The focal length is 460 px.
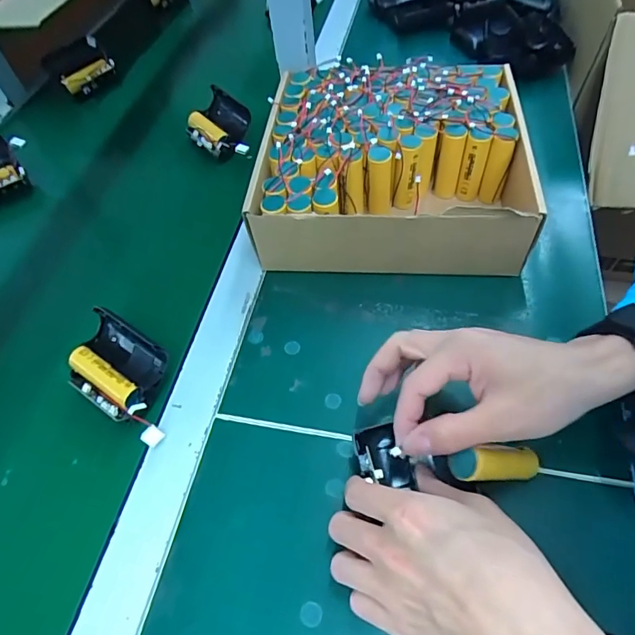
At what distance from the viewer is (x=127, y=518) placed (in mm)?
322

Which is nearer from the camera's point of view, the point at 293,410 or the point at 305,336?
the point at 293,410

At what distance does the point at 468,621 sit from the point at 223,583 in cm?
15.8

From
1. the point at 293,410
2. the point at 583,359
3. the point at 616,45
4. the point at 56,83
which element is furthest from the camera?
the point at 56,83

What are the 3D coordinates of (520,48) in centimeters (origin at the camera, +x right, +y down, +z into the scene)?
(24.2, -32.0, 55.2)

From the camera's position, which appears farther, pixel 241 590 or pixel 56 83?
pixel 56 83

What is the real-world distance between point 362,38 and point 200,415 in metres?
0.714

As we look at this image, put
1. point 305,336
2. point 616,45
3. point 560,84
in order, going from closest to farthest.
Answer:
point 305,336
point 616,45
point 560,84

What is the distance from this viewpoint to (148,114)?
0.997 metres

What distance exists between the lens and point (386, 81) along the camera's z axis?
0.472 metres

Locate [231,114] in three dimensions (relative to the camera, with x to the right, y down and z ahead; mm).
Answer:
(-102, -241, 551)

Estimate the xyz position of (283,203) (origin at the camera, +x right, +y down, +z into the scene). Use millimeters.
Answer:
(-28, -95, 385)

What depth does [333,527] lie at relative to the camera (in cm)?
27.5

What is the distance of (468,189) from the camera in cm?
45.5

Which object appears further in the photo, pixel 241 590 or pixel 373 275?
pixel 373 275

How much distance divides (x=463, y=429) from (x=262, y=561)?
0.159 m

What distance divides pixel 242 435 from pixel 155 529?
8.5 centimetres

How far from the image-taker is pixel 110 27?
0.822m

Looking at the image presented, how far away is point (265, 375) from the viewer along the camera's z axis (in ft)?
1.246

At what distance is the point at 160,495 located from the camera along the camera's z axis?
329 millimetres

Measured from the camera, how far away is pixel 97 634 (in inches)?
11.20

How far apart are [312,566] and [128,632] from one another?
0.118 m

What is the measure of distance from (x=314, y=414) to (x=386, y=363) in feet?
0.254
